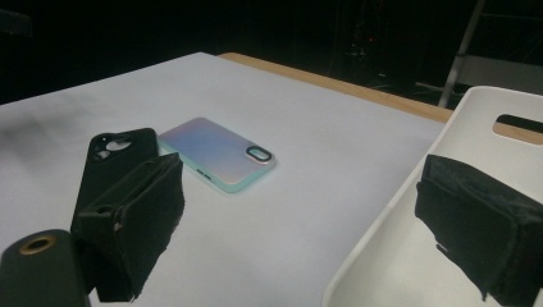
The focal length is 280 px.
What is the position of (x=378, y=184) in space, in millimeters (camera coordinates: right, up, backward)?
(110, -33, -285)

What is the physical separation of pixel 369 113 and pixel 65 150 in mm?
411

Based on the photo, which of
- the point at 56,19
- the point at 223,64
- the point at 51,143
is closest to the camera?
the point at 51,143

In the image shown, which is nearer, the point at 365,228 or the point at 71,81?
the point at 365,228

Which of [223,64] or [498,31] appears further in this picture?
[498,31]

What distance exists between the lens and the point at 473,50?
4.602 ft

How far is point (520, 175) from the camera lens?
263 millimetres

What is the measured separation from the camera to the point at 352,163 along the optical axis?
1.032 ft

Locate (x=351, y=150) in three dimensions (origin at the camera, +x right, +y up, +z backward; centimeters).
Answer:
(9.7, 0.3, -33.5)

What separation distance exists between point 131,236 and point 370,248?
10.7 centimetres

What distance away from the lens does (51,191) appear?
0.283 meters

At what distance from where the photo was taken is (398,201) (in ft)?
0.467

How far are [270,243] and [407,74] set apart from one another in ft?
5.754

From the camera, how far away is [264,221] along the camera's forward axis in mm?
248

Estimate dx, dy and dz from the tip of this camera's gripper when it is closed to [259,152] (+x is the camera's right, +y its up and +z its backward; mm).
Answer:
(-22, 7, -220)

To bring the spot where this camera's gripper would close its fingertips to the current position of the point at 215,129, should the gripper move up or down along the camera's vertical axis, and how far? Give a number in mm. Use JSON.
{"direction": "up", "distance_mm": 38}

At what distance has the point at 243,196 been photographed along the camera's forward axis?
0.899 ft

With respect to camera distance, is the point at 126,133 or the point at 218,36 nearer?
the point at 126,133

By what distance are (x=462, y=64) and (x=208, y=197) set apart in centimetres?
163.7

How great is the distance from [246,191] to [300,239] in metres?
0.077

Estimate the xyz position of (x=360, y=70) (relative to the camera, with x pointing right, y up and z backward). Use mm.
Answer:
(620, 569, -1921)

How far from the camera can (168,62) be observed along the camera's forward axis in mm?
617

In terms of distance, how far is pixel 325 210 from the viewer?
25.8cm

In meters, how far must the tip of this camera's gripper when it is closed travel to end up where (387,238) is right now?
0.091

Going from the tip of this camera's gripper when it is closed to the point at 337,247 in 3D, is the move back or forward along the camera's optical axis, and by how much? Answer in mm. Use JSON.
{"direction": "forward", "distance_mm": 112}

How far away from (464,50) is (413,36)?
0.955 feet

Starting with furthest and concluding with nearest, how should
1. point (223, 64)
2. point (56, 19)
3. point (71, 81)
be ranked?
point (71, 81) → point (56, 19) → point (223, 64)
